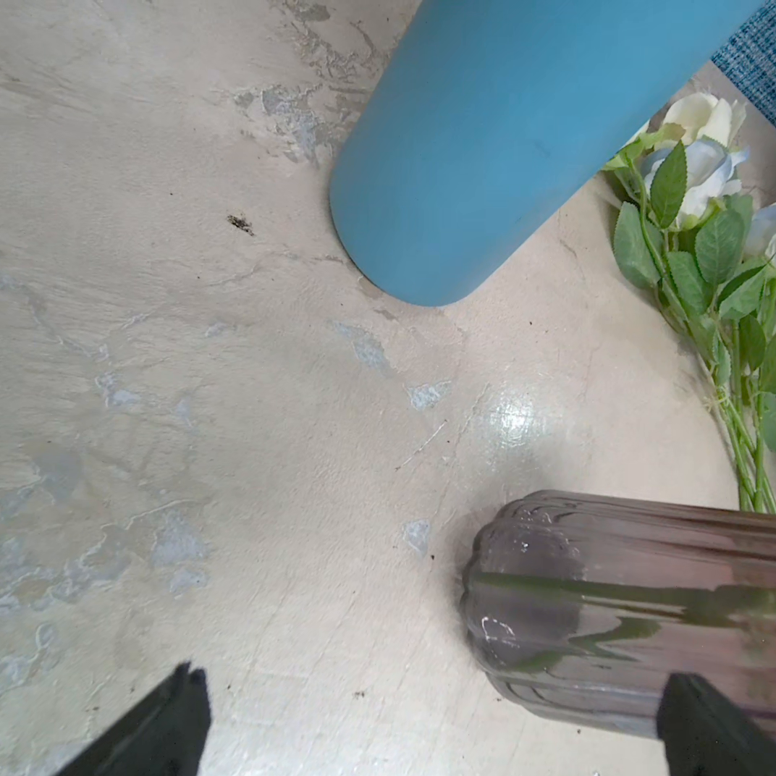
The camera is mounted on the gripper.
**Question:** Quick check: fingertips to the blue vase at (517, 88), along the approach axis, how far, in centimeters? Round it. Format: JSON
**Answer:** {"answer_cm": 12}

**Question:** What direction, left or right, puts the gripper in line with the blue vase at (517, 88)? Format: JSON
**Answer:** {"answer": "right"}

